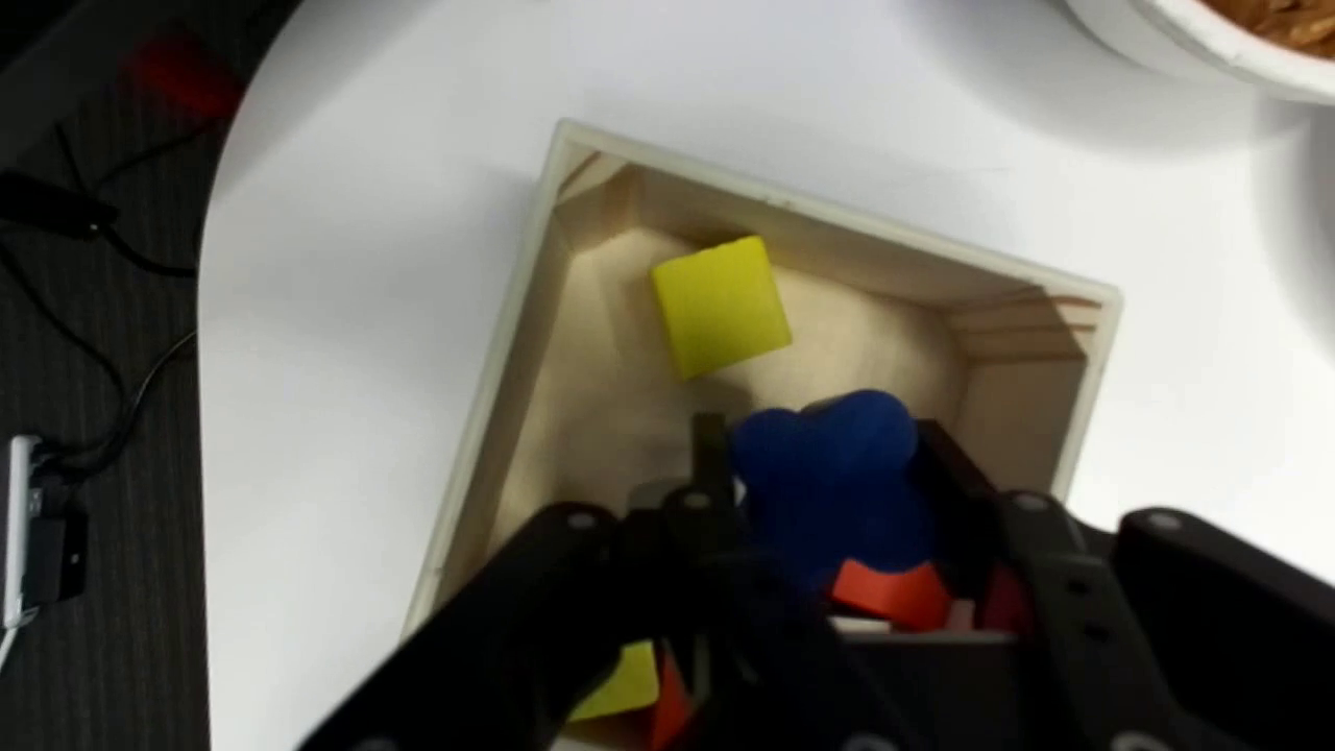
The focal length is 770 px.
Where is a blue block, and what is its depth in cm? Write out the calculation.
Pixel: (835, 490)
Edge pixels: (816, 406), (848, 559)
Apparent span = √((848 - 816)² + (559 - 406)²) = 156 px
Actual span ≈ 3.0 cm
Depth = focal length · actual span / apparent span = 770 · 3.0 / 156 = 14.8 cm
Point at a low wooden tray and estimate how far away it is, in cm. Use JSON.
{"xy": [835, 214], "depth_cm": 17.0}
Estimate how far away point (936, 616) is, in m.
0.20
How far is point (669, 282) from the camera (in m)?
0.19
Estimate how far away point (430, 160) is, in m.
0.22
